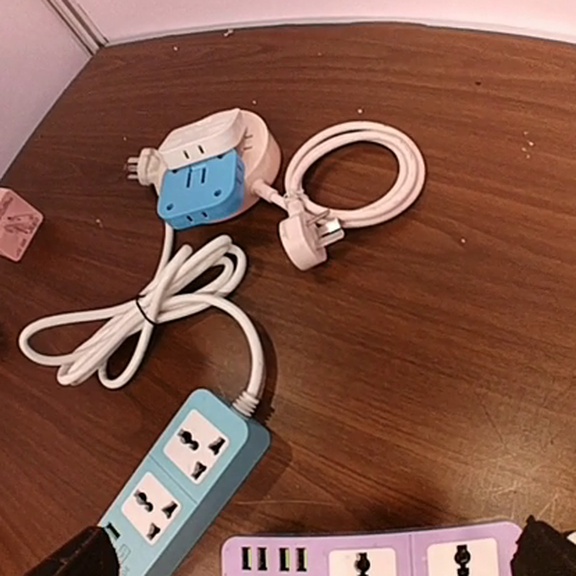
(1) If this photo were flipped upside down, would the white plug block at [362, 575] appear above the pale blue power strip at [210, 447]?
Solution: Yes.
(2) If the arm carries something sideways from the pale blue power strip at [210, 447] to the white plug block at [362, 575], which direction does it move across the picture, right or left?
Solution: Right.
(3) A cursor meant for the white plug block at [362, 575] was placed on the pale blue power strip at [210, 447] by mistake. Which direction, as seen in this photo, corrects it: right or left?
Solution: Right.
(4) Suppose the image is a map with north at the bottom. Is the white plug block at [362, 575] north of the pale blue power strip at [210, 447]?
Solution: Yes.
